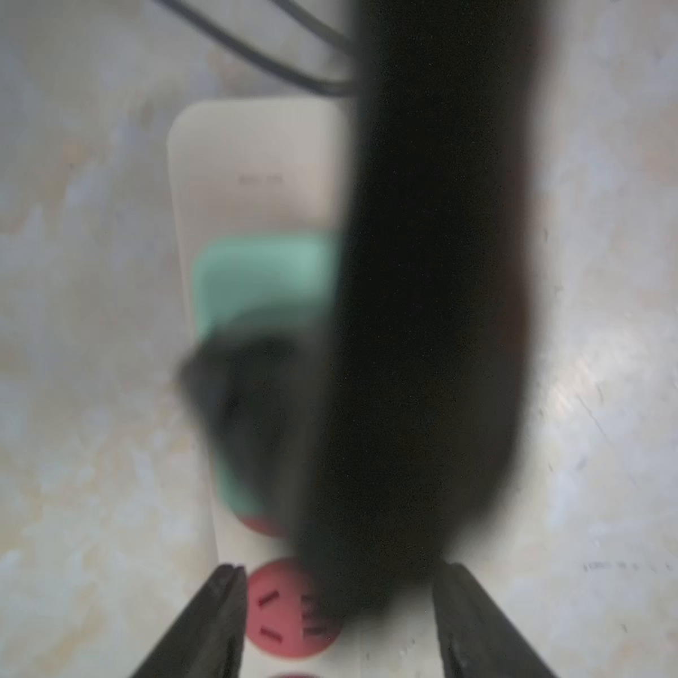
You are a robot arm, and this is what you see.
Before approaching the power strip located at [243, 175], how far must I move horizontally and vertically to be lined up (centimeters)? Spell it out.
Answer: left: three centimetres and up: eight centimetres
depth from camera for the power strip located at [243, 175]
[centimeters] Spell it out.
Answer: eleven centimetres
